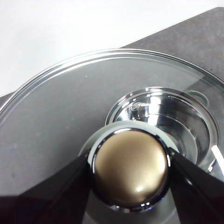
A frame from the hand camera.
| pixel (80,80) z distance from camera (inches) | 29 |
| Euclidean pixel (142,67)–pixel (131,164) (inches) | 27 |
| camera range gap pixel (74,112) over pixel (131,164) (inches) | 22 |
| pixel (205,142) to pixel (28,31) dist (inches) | 22 |
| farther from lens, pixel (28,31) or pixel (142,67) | pixel (142,67) |
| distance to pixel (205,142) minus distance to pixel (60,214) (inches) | 14 |
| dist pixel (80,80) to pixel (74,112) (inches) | 6 |
